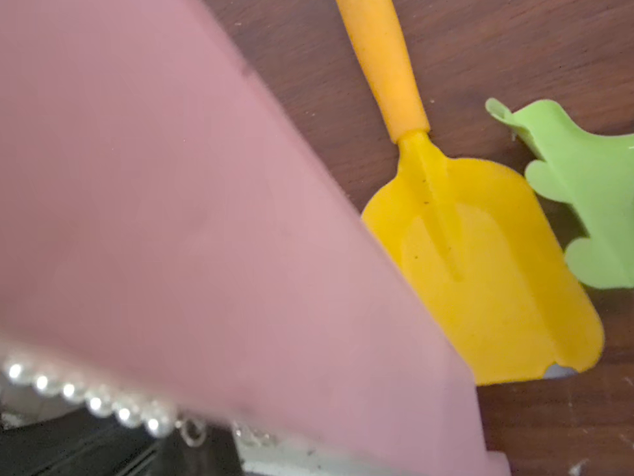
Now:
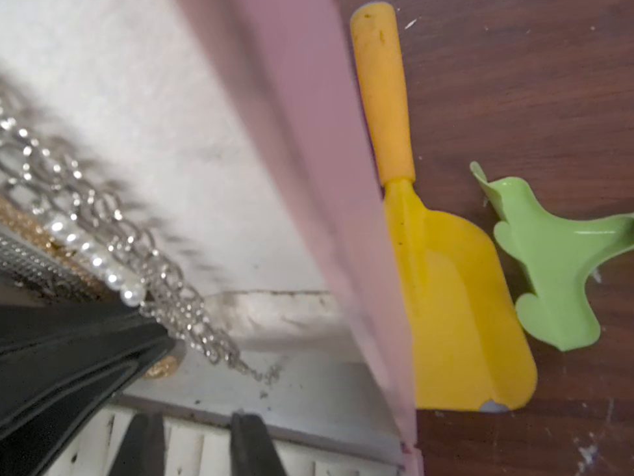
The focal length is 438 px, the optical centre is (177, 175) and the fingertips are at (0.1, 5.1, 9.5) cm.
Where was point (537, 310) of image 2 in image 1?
[592, 254]
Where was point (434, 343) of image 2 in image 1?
[482, 308]
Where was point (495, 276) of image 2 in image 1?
[538, 222]
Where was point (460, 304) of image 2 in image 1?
[505, 260]
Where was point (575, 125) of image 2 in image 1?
[605, 20]
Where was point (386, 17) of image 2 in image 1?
out of view
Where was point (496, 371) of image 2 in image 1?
[556, 331]
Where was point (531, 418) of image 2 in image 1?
[607, 369]
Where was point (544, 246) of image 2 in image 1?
[591, 174]
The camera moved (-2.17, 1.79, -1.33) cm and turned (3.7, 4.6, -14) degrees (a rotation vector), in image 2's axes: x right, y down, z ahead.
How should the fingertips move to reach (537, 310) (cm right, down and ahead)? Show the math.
Match in image 1: (592, 254)
Lens distortion: small, but non-square pixels can throw off triangulation
Estimated depth: about 17.3 cm
Right of the camera: about 14.2 cm
Down from the camera: about 5.0 cm
From the fingertips = (right, down, depth) - fingertips = (14.2, 5.0, 17.3) - (0.1, 5.1, 9.5) = (14.1, -0.1, 7.8) cm
Between the fingers? no
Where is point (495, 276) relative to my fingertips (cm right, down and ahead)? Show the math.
Match in image 1: (538, 222)
Lens distortion: small, but non-square pixels can throw off triangulation
Estimated depth: about 18.8 cm
Right of the camera: about 13.6 cm
Down from the camera: about 4.0 cm
From the fingertips = (right, down, depth) - fingertips = (13.6, 4.0, 18.8) - (0.1, 5.1, 9.5) = (13.5, -1.1, 9.3) cm
Between the fingers? no
